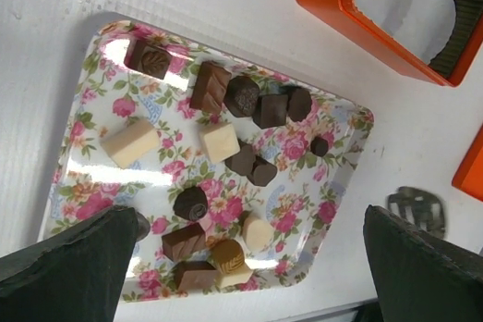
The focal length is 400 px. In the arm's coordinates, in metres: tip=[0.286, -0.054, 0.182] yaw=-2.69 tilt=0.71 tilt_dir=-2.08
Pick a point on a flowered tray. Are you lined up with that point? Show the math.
Flowered tray: pixel (121, 96)
Where the gripper would land if lowered straight down: (108, 91)
Gap right in the picture ~ 0.009 m
Gap up in the picture ~ -0.005 m
Picture right, in the arm's axes = (cos(yaw), sin(yaw)) = (cos(-2.69), sin(-2.69)) = (-0.900, -0.436)
Picture up, in the arm's axes = (-sin(yaw), cos(yaw)) = (0.436, -0.900)
Move = gap right * picture right + gap up * picture up = 0.009 * (-0.900, -0.436) + (-0.005) * (0.436, -0.900) = (-0.010, 0.001) m
Goal = tip + move = (0.286, -0.054) + (-0.010, 0.001) = (0.276, -0.053) m
Length of the move = sqrt((-0.010)**2 + 0.001**2) = 0.010 m
Lined up (within 0.02 m)? 0.010 < 0.02, so yes
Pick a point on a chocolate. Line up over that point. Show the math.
Chocolate: pixel (213, 77)
Where the gripper would land if lowered straight down: (108, 91)
Gap right in the picture ~ 0.074 m
Gap up in the picture ~ 0.001 m
Picture right, in the arm's axes = (cos(yaw), sin(yaw)) = (cos(-2.69), sin(-2.69)) = (-0.900, -0.436)
Picture up, in the arm's axes = (-sin(yaw), cos(yaw)) = (0.436, -0.900)
Move = gap right * picture right + gap up * picture up = 0.074 * (-0.900, -0.436) + 0.001 * (0.436, -0.900) = (-0.066, -0.033) m
Goal = tip + move = (0.286, -0.054) + (-0.066, -0.033) = (0.220, -0.087) m
Length of the move = sqrt((-0.066)**2 + (-0.033)**2) = 0.074 m
Lined up to begin with (within 0.02 m)? 0.074 >= 0.02, so no
